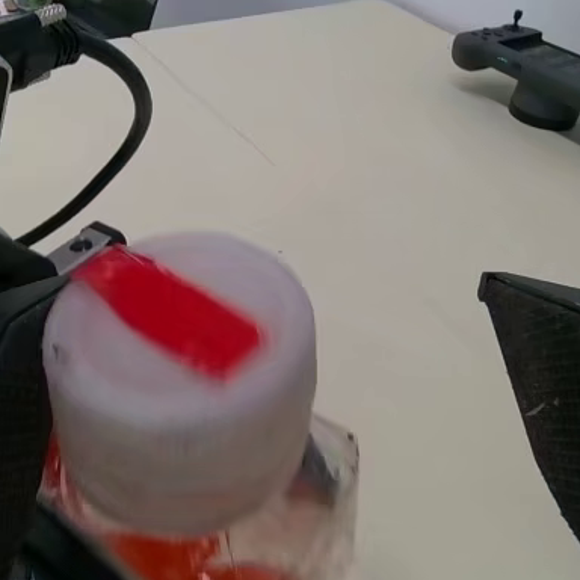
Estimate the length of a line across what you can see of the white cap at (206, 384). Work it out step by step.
Real size ≈ 3.9 cm
Edge pixels: (49, 384), (314, 384)
Size in pixels = 314 − 49 = 265 px
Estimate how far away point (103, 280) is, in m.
0.10
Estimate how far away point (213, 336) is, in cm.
8.9
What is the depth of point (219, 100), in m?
0.59
